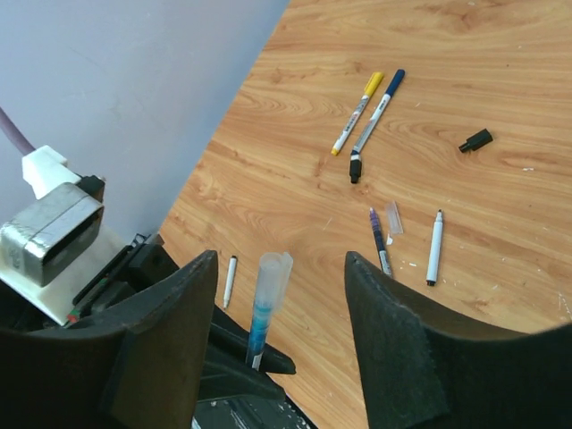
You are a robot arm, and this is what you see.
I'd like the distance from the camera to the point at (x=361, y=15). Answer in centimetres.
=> Approx. 60.4 centimetres
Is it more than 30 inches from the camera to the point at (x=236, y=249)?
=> No
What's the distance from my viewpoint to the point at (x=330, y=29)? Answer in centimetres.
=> Approx. 64.3 centimetres
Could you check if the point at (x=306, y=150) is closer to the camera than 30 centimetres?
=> No
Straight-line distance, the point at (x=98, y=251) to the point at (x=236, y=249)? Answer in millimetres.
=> Approx. 368 millimetres
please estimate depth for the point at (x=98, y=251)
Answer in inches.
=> Approx. 8.3 inches
